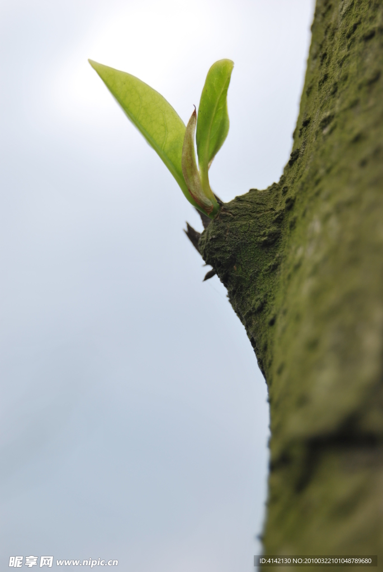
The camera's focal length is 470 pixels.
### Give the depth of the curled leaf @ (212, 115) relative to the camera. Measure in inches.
Approximately 4.0 inches

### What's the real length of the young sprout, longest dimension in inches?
Approximately 1.7 inches

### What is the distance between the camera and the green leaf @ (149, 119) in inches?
Approximately 4.1 inches

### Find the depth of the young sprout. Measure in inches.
Approximately 4.2 inches

